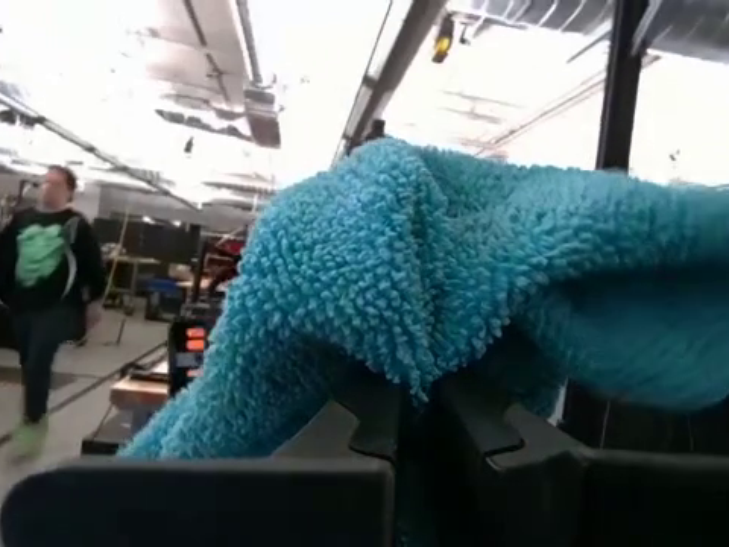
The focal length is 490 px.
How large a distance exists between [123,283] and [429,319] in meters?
6.054

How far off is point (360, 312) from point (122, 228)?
609.9cm

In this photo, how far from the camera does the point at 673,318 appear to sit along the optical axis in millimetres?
101

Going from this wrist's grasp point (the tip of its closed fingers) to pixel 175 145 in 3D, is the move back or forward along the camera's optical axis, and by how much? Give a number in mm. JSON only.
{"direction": "forward", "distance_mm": 5452}

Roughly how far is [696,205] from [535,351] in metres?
0.042

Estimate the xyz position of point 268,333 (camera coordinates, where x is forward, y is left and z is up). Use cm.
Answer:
(8.8, 1.7, -1.1)

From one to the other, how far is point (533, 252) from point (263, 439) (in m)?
0.062

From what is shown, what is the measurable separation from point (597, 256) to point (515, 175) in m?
0.027

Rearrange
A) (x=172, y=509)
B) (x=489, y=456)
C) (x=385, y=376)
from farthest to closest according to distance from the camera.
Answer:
(x=385, y=376)
(x=489, y=456)
(x=172, y=509)

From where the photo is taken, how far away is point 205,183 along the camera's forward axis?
18.449 feet

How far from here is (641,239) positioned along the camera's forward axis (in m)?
0.091

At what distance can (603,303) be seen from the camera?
9.9cm

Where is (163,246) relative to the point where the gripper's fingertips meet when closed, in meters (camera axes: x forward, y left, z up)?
(5.477, 2.300, 0.322)

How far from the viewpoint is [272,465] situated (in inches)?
1.41

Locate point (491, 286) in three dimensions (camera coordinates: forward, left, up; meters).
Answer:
(0.089, -0.023, -0.002)

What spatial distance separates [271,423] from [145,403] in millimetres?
1695

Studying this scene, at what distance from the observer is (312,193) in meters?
0.098

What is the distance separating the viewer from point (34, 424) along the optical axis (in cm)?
333.4

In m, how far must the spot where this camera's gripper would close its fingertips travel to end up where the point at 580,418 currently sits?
0.658

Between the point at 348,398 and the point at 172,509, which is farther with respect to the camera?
the point at 348,398

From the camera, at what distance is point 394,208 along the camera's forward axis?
0.089 metres

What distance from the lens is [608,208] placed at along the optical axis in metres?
0.092

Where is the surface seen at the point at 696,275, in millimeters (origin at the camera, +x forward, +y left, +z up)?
(99, -67, 0)

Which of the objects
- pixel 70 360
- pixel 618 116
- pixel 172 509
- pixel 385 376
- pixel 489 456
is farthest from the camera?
pixel 70 360

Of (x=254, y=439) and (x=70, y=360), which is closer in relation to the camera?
(x=254, y=439)

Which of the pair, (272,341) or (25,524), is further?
(272,341)

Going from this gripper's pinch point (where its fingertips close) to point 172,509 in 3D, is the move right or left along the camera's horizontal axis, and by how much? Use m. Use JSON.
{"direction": "left", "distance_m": 0.024}
